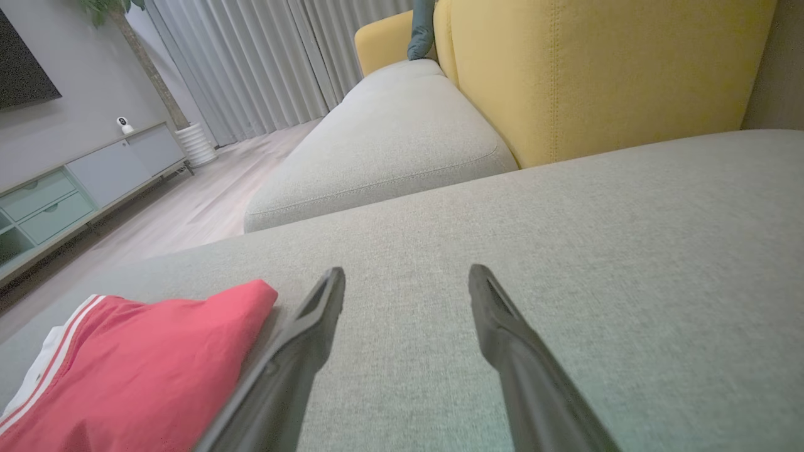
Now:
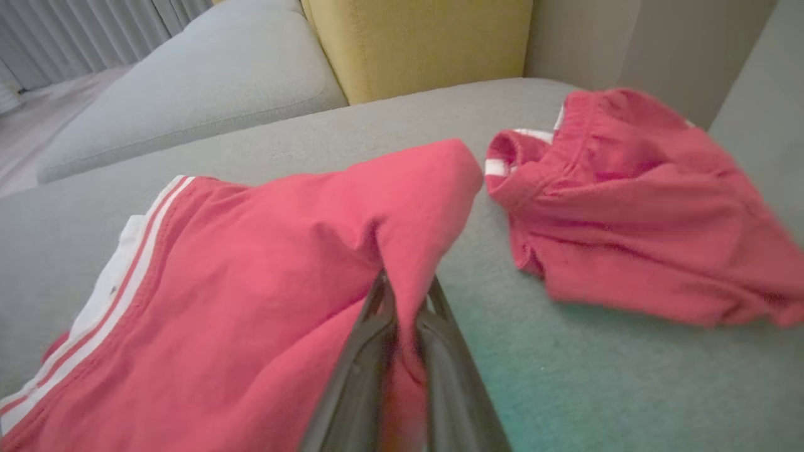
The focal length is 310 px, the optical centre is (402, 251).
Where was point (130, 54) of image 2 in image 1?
[294, 119]
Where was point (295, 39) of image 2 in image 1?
[453, 100]
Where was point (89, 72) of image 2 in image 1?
[264, 133]
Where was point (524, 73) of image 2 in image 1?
[743, 125]
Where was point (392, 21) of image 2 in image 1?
[597, 77]
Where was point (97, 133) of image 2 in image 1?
[296, 186]
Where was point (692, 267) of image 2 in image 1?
out of view
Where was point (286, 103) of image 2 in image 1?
[461, 161]
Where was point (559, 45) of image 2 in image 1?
out of view
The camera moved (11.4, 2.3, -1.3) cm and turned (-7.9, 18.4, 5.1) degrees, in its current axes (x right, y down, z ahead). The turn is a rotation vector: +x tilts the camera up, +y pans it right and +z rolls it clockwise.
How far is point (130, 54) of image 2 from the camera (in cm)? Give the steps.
Same point in image 1: (294, 119)
Lens distortion: too large to triangulate
Depth by eye ≈ 273.6 cm
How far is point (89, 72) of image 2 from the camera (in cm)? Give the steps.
Same point in image 1: (264, 133)
Lens distortion: too large to triangulate
Depth by eye ≈ 271.7 cm
